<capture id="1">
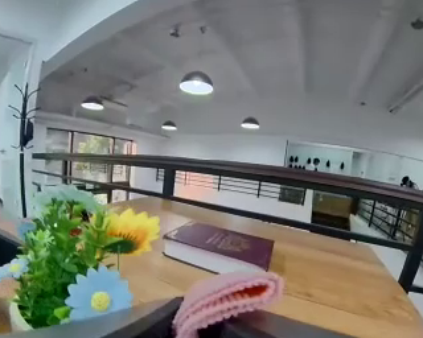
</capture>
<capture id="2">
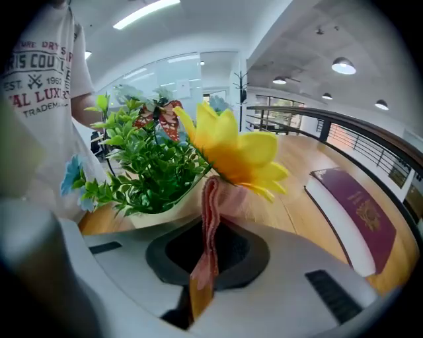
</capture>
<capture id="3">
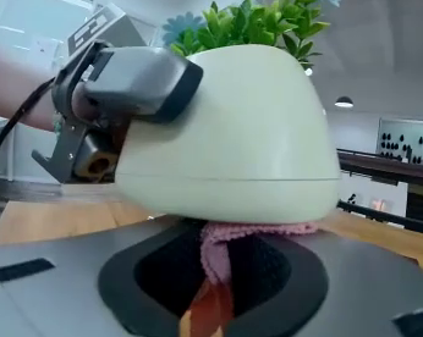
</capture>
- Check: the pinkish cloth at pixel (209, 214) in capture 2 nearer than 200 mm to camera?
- yes
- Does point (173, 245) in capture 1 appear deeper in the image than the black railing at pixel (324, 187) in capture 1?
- no
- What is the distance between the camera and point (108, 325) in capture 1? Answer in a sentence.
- The z-distance from the camera to point (108, 325) in capture 1 is 57 mm.
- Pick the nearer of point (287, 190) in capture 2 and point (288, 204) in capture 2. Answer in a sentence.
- Between point (287, 190) in capture 2 and point (288, 204) in capture 2, the one more in the foreground is point (288, 204) in capture 2.
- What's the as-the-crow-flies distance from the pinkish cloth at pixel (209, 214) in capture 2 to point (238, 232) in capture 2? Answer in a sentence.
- The direct distance between the pinkish cloth at pixel (209, 214) in capture 2 and point (238, 232) in capture 2 works out to 27 mm.
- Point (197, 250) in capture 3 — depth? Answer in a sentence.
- In camera coordinates, point (197, 250) in capture 3 has a depth of 97 mm.
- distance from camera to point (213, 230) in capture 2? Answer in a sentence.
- The camera is separated from point (213, 230) in capture 2 by 79 mm.
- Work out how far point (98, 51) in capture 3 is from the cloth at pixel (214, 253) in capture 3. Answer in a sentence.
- Between point (98, 51) in capture 3 and the cloth at pixel (214, 253) in capture 3, the distance is 148 mm.
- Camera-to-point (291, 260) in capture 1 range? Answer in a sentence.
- Relative to the camera, point (291, 260) in capture 1 sits at a depth of 443 mm.
